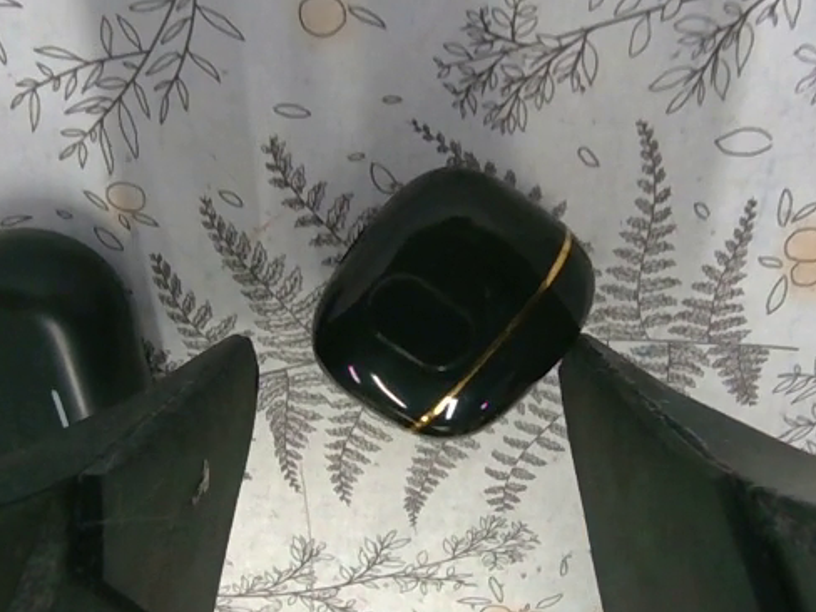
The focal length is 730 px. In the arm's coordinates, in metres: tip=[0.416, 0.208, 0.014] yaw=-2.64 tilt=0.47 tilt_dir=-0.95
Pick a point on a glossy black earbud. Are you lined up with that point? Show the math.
Glossy black earbud: at (455, 300)
Going straight down, the gripper lands at: (407, 351)
Offset right in the picture ≈ 0.009 m
Offset up in the picture ≈ 0.019 m
Picture right, in the arm's axes = (cos(yaw), sin(yaw)) = (cos(-2.64), sin(-2.64)) = (-0.877, -0.481)
Picture up, in the arm's axes = (-sin(yaw), cos(yaw)) = (0.481, -0.877)
Move = offset right * picture right + offset up * picture up = 0.009 * (-0.877, -0.481) + 0.019 * (0.481, -0.877) = (0.001, -0.021) m
Goal = tip + move = (0.416, 0.208) + (0.001, -0.021) = (0.417, 0.187) m
Distance to move = sqrt(0.001^2 + (-0.021)^2) = 0.021 m
Lined up (within 0.02 m)? 0.021 >= 0.02, so no
